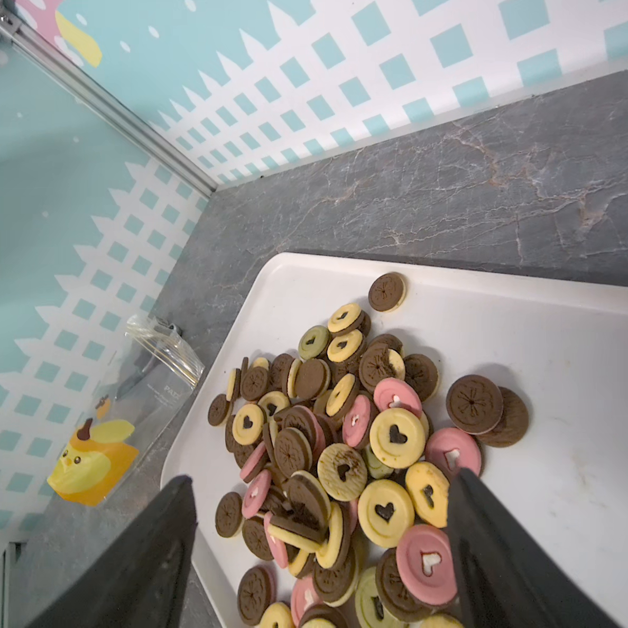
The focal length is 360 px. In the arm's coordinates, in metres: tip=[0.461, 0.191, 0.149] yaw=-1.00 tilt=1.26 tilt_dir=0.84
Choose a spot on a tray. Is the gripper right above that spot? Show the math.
Tray: pixel (626, 479)
Where the gripper would land: (493, 558)
Gap right in the image ≈ 0.065 m
Gap up in the image ≈ 0.023 m
Image right, in the arm's axes = (cos(yaw), sin(yaw)) = (cos(-1.00), sin(-1.00)) = (0.540, -0.841)
Image up, in the arm's axes = (-sin(yaw), cos(yaw)) = (0.841, 0.540)
Move = gap right × image right + gap up × image up = 0.065 × (0.540, -0.841) + 0.023 × (0.841, 0.540) = (0.054, -0.042) m
Goal = tip + move = (0.461, 0.191) + (0.054, -0.042) = (0.515, 0.149) m
Distance to move = √(0.054² + (-0.042)²) = 0.068 m
Lined up (within 0.02 m)? 0.068 ≥ 0.02, so no
